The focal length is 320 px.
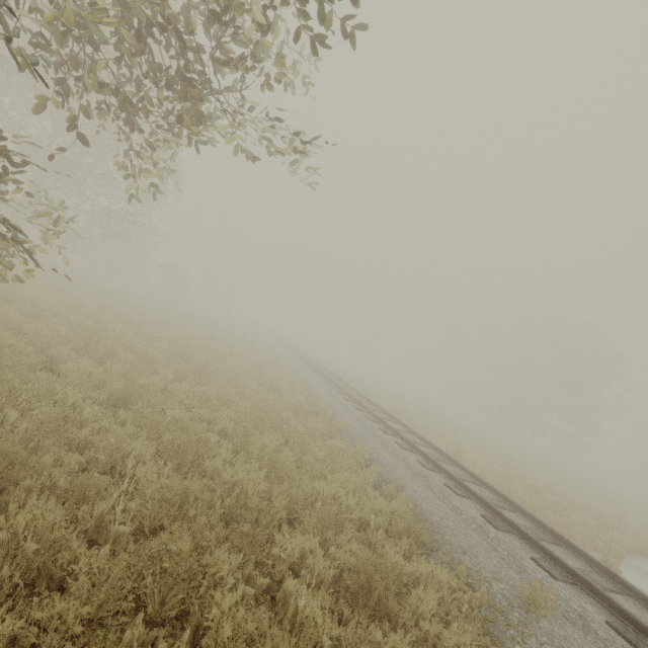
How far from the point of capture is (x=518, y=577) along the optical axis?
5.37 m

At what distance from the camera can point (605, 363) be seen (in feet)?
111

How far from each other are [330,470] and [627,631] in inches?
193

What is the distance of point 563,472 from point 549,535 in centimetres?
2277

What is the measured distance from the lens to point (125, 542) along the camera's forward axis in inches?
135

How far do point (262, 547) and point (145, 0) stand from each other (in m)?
6.36

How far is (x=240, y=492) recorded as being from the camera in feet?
15.2

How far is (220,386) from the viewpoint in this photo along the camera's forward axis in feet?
32.7

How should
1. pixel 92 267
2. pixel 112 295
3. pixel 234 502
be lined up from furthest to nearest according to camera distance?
pixel 92 267, pixel 112 295, pixel 234 502

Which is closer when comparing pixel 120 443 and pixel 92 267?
pixel 120 443

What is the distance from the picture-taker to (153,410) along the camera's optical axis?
634cm

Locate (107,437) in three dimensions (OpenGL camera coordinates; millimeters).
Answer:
(-3159, -1664, -4734)

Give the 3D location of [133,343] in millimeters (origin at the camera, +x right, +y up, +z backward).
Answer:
(-5868, -607, -9961)

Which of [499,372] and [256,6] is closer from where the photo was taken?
[256,6]

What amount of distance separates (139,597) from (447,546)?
486 centimetres

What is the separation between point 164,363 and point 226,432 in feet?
12.7

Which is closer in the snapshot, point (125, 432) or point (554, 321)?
point (125, 432)

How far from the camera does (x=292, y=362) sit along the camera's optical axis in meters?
22.0

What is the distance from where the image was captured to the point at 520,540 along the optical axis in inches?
261

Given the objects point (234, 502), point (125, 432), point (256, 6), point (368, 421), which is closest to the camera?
point (256, 6)

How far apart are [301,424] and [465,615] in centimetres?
527

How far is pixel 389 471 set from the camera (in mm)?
8102
